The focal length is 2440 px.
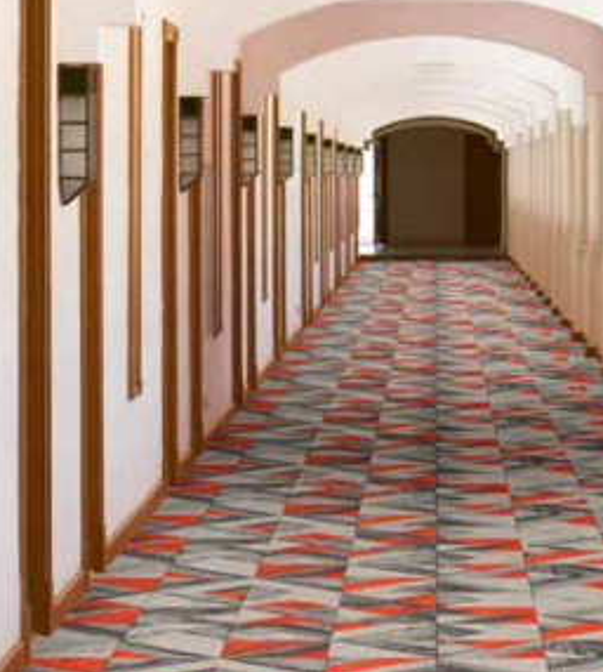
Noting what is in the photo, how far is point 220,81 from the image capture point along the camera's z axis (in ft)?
51.2

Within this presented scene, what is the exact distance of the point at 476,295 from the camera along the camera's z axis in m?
31.4

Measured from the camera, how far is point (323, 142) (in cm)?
3181

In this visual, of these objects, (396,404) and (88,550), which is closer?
(88,550)

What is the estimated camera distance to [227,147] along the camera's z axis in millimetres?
16879

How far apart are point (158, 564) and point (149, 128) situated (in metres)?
2.65

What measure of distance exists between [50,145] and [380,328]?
16317mm

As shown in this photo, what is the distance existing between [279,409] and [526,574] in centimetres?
704

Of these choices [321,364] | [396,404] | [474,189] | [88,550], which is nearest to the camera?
[88,550]

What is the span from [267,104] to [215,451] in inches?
274

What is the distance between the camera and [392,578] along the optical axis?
996cm

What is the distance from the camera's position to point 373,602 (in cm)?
941

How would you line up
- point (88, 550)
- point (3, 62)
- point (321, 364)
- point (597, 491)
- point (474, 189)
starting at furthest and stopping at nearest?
point (474, 189), point (321, 364), point (597, 491), point (88, 550), point (3, 62)

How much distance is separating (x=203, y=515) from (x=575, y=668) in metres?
4.04

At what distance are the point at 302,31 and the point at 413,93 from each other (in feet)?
57.4

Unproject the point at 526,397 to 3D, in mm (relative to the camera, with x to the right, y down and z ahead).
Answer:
(1625, 443, 17580)

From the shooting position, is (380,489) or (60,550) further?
(380,489)

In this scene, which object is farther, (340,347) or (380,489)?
(340,347)

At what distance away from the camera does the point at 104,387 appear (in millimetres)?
10360

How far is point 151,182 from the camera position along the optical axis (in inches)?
482

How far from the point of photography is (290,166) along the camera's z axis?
2273 cm

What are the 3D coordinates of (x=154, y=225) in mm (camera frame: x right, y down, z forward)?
(-740, -558, 12344)

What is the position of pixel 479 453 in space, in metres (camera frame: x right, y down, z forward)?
(1.03, 0.69, 14.15)
